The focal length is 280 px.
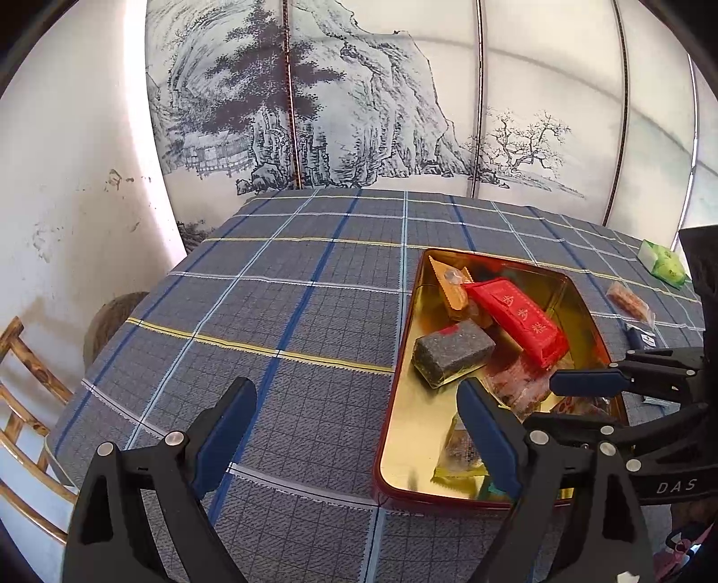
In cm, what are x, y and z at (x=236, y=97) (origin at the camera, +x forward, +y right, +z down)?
(54.3, -33.1, -56.8)

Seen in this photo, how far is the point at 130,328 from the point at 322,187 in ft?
2.033

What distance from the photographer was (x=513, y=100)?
1.622 ft

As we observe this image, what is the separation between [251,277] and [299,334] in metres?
0.130

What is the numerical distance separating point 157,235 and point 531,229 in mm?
1142

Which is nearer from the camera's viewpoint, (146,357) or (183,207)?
(146,357)

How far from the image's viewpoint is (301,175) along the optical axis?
70.5 centimetres

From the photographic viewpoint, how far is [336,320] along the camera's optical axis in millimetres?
270

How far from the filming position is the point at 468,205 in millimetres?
540

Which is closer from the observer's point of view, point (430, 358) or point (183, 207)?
point (430, 358)

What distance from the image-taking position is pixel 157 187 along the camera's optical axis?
28.12 inches

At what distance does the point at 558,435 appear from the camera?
3.78 inches

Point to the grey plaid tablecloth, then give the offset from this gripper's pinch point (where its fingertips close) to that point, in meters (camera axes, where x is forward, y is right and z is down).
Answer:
(269, 314), offset (0.149, -0.091, -0.025)

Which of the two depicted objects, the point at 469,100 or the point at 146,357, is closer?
the point at 146,357

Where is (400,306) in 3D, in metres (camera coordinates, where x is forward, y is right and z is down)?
(0.287, 0.045, 0.001)

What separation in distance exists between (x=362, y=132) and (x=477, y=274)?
55.1 centimetres

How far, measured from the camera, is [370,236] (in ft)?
1.356

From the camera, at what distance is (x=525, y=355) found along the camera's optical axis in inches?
7.55
